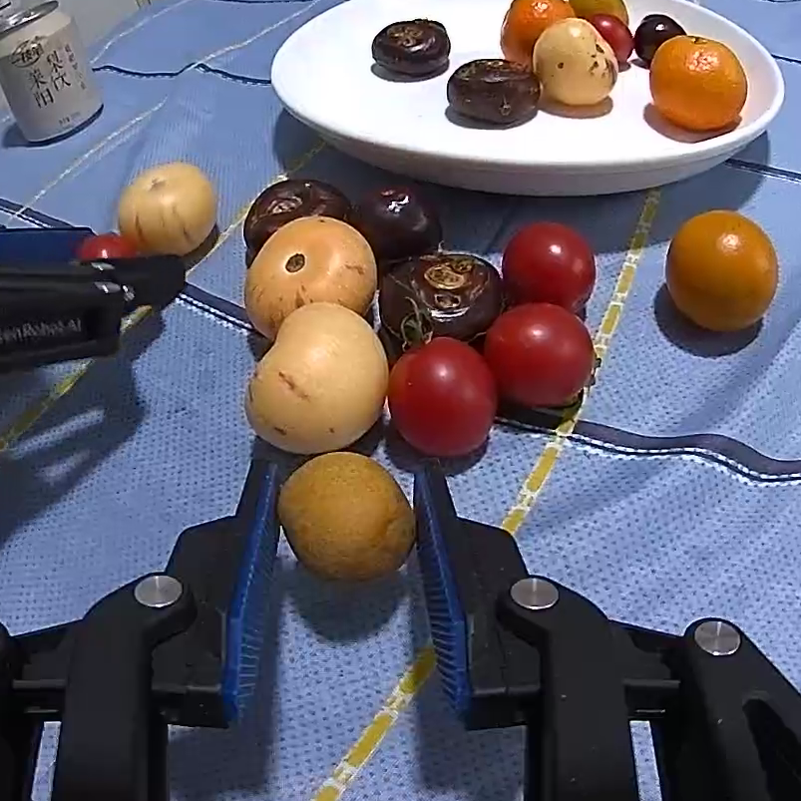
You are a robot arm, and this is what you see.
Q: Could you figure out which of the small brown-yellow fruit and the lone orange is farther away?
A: The lone orange sits farther back.
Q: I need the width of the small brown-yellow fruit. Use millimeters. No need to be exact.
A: Roughly 24 mm.
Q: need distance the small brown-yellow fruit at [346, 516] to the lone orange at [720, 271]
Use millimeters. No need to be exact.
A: My estimate is 129 mm.
